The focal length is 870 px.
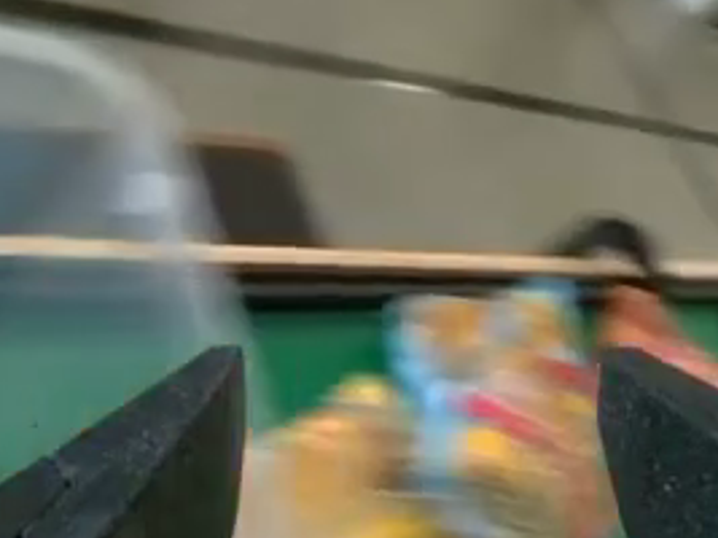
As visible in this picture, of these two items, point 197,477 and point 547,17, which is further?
point 547,17

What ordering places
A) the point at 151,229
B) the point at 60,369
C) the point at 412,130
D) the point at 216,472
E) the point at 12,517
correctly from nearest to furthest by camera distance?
the point at 12,517
the point at 216,472
the point at 151,229
the point at 60,369
the point at 412,130

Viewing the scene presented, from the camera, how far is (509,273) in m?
0.58

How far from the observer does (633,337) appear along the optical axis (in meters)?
0.60

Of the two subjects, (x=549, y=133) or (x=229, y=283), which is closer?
(x=229, y=283)

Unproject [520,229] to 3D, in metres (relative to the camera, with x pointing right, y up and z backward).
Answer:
(0.421, 0.104, -2.285)

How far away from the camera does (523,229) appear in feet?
7.52

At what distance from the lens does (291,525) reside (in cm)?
35.3

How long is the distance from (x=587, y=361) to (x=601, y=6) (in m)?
3.25

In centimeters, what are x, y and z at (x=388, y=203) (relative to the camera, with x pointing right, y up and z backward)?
(6.9, 15.6, -203.7)

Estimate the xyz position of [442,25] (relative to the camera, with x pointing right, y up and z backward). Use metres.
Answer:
(0.258, 0.754, -2.670)

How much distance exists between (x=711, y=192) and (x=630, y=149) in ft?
1.30

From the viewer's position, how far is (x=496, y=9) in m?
2.96

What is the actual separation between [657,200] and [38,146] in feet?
9.11

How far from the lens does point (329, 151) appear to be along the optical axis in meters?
2.02

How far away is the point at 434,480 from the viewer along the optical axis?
1.259ft

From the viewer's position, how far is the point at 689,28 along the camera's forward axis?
396.2 centimetres

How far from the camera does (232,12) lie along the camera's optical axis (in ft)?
6.91

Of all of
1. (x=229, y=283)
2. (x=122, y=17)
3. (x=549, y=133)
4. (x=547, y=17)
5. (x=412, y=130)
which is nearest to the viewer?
(x=229, y=283)

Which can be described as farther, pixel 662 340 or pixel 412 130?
pixel 412 130

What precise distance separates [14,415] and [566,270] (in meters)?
0.40

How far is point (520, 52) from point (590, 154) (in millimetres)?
431
